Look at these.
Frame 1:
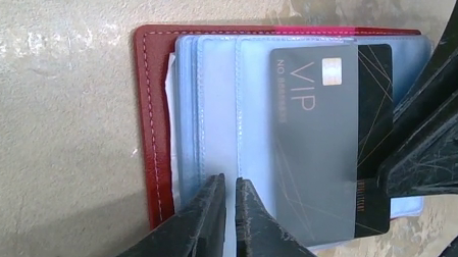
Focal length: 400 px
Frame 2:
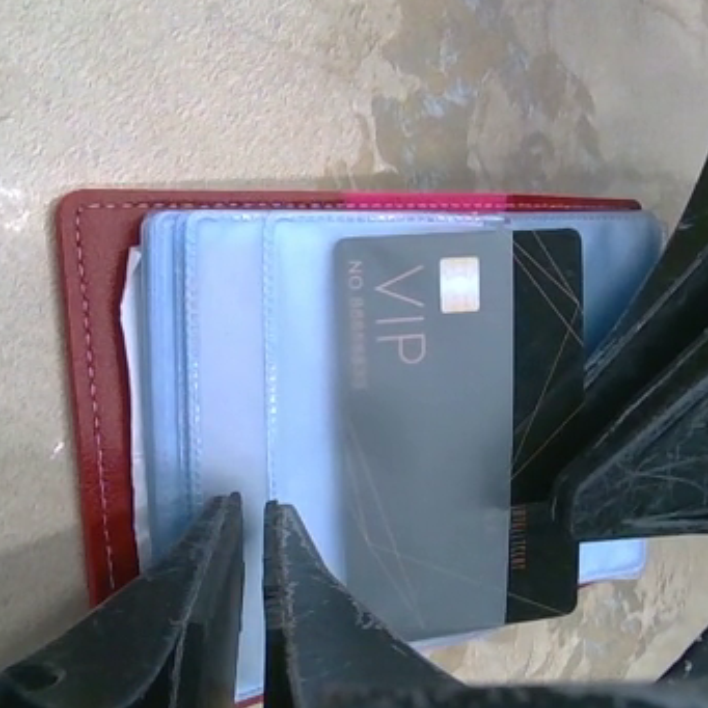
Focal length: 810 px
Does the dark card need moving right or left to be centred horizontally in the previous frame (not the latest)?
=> Left.
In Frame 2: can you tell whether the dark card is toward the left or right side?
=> Right.
